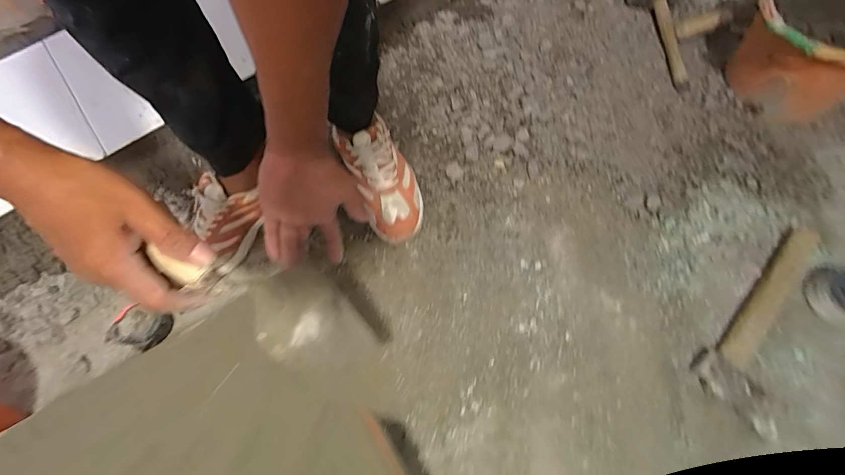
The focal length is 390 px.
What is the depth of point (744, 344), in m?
0.610
